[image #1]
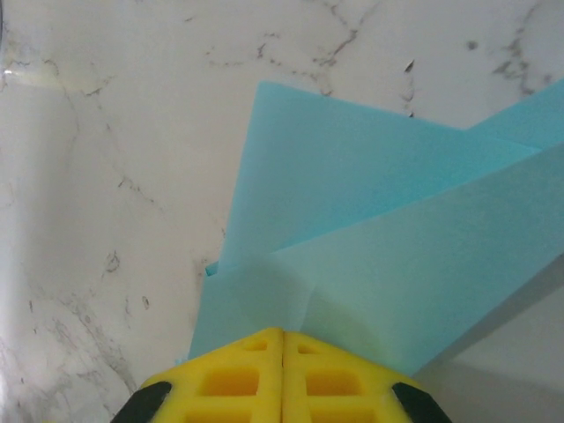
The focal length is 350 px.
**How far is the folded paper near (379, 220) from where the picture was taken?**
7.4cm.

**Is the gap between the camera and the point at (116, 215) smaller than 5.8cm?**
No.

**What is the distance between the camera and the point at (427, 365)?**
7.3cm.

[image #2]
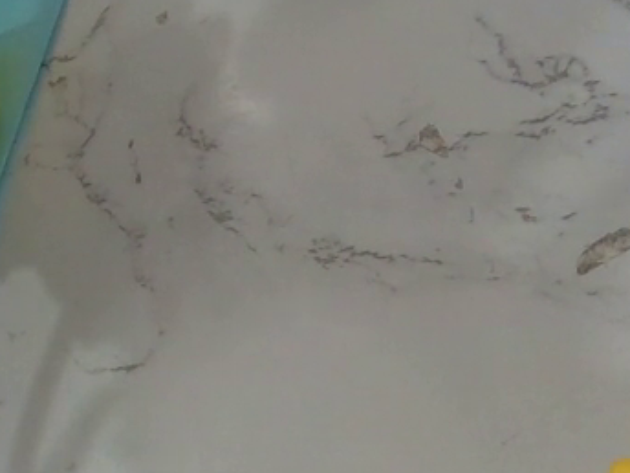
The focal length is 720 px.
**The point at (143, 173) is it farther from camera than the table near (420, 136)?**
Yes.

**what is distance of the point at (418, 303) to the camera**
15.4cm.

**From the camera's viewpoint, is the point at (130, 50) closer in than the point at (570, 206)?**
No.

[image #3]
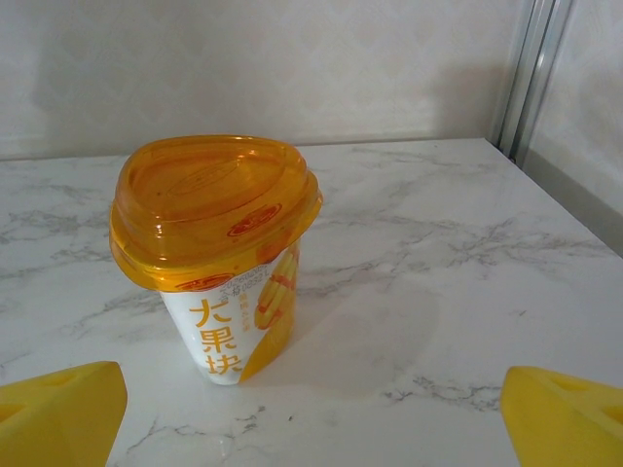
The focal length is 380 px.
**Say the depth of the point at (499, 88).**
46.6cm.

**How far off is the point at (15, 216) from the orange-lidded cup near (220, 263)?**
33.0cm.

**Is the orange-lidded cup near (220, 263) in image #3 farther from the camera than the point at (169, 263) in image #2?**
No.

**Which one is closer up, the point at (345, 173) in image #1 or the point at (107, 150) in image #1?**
The point at (345, 173) in image #1.

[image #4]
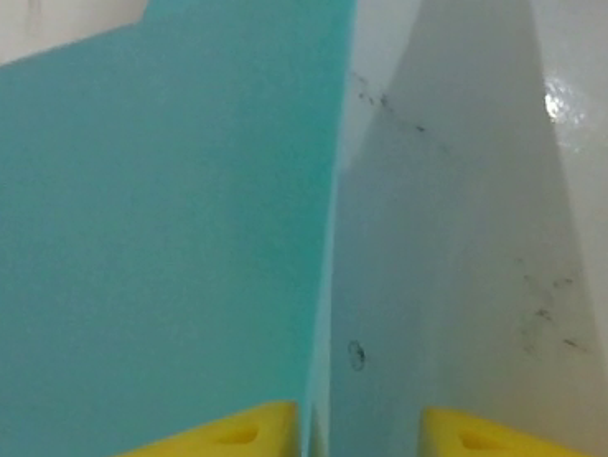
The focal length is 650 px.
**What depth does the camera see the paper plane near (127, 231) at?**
10.7cm.

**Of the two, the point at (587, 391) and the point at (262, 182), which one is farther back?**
The point at (262, 182).

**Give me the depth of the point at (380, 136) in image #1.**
7.3cm.

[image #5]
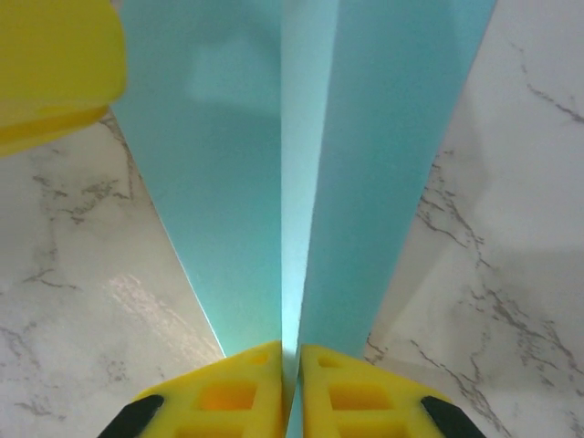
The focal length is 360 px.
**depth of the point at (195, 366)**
10.3cm.

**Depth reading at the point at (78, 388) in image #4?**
11.4cm.

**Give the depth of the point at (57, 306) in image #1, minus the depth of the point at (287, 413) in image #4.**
10.4cm.

